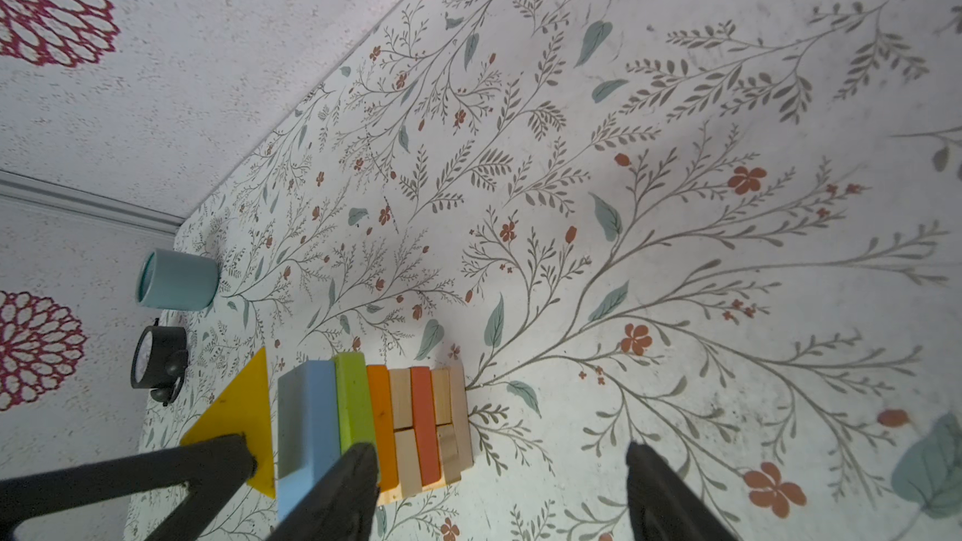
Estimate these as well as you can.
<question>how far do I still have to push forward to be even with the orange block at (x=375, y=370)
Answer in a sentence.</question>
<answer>That'd be 3.6 inches.</answer>
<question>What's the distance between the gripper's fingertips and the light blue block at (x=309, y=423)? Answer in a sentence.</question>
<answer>It measures 4.5 inches.</answer>
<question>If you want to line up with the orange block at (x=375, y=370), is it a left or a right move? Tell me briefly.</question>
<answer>Hmm, left.</answer>
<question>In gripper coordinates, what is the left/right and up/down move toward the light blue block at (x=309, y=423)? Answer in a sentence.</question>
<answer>Shift 3.4 inches to the left and 2.0 inches down.</answer>
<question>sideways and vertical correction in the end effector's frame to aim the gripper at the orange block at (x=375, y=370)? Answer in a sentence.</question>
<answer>The in-plane displacement from the gripper axis to the orange block at (x=375, y=370) amounts to 2.6 inches to the left and 2.2 inches down.</answer>
